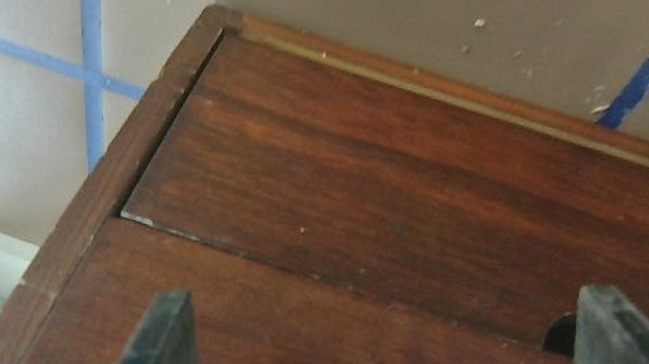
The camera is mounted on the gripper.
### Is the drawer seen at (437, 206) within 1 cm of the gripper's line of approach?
No.

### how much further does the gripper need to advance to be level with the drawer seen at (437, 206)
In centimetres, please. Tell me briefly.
Close to 7.3 cm.

